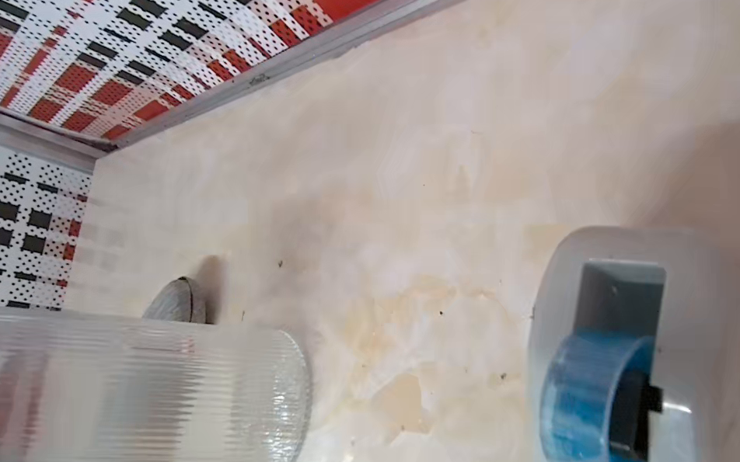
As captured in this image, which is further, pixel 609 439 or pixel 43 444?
pixel 43 444

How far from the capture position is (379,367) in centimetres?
25.8

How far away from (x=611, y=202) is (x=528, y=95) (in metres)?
0.07

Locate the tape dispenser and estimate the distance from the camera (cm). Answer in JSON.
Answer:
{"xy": [717, 390], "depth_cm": 10.9}

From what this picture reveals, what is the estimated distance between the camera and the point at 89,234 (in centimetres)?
68.6

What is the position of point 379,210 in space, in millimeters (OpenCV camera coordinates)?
(8, -9, 290)

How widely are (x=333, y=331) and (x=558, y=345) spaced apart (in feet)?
0.57

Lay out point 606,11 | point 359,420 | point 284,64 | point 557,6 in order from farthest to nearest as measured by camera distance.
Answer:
point 284,64, point 359,420, point 557,6, point 606,11

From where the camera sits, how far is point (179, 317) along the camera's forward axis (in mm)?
377

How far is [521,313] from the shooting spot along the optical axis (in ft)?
0.67

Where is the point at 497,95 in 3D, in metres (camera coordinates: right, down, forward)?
(0.062, -0.059, 0.248)

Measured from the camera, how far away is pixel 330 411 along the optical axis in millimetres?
277

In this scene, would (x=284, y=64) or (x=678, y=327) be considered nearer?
(x=678, y=327)

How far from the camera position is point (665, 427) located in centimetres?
11.2

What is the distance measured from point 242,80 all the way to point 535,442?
44.1cm

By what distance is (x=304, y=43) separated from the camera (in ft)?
1.45

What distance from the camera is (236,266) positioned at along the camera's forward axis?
1.300ft

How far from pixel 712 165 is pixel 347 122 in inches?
8.57
